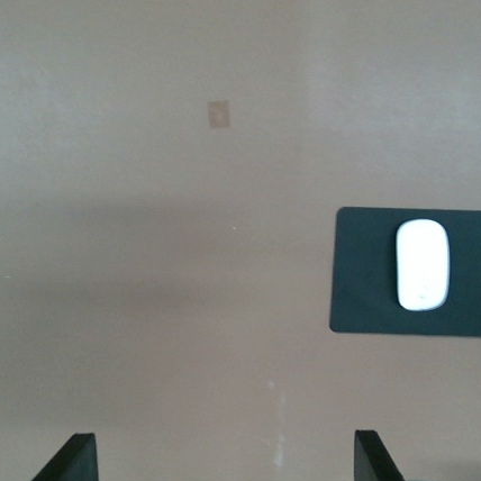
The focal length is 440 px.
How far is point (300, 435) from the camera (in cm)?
61.5
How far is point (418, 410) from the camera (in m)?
0.60
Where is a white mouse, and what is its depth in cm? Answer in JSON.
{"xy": [423, 241], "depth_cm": 51.5}
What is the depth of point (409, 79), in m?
0.48
